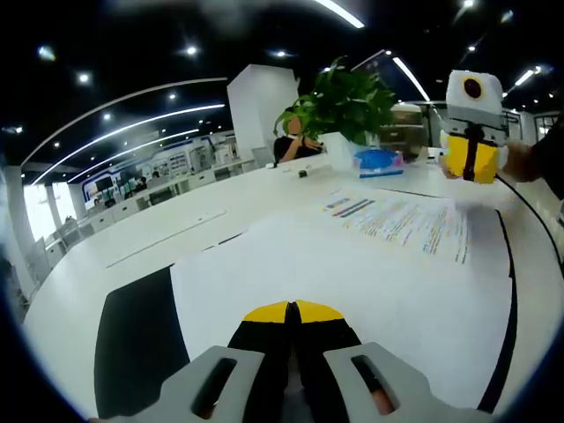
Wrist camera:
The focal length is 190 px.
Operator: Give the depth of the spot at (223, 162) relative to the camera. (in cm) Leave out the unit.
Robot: 324.1
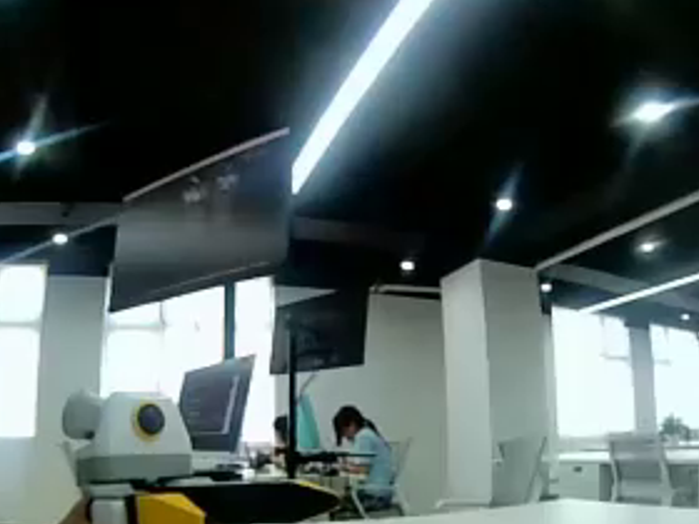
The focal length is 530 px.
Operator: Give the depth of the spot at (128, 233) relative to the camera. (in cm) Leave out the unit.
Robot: 140.6
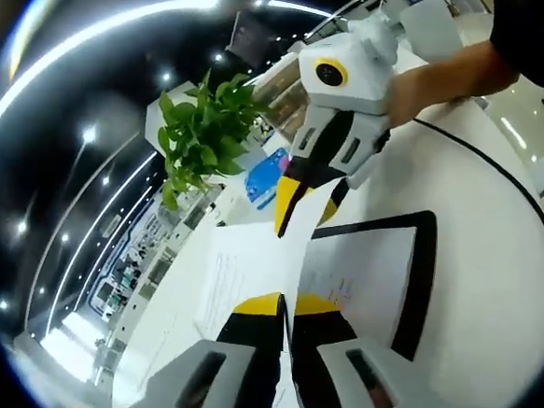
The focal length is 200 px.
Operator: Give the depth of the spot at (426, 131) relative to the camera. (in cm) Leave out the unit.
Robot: 17.6
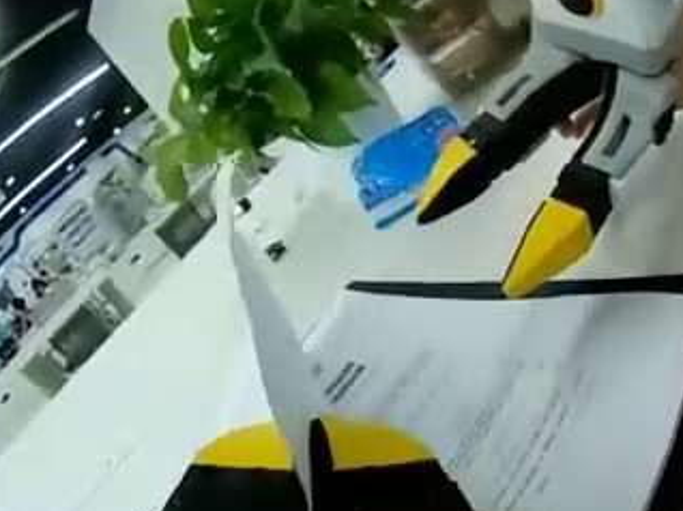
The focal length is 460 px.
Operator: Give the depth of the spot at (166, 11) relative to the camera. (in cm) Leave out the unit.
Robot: 274.9
